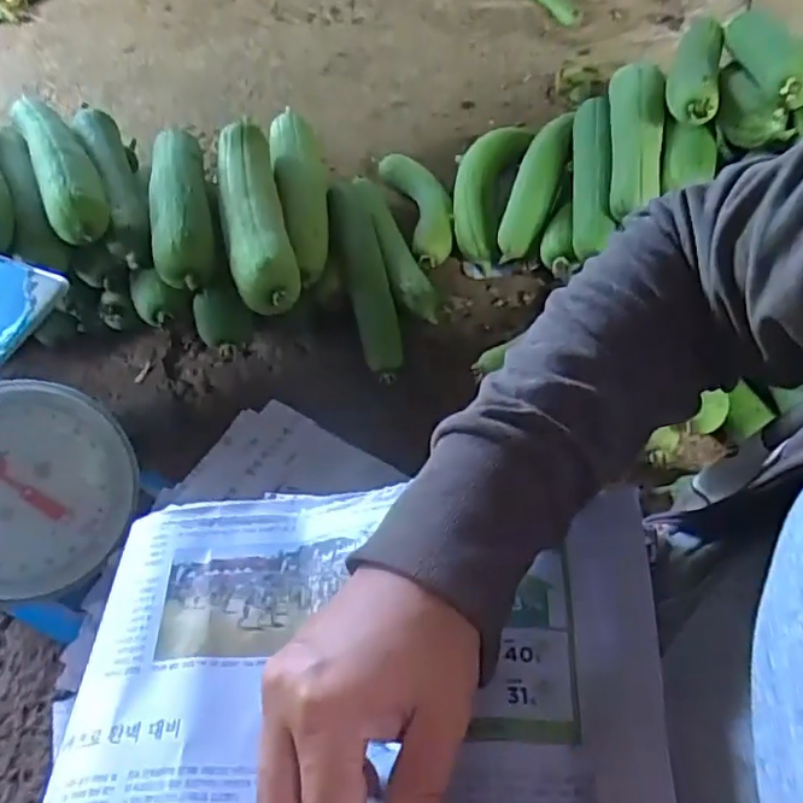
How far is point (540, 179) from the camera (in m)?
0.852
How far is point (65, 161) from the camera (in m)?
0.811
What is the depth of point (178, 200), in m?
0.803
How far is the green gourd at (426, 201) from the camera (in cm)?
98.0
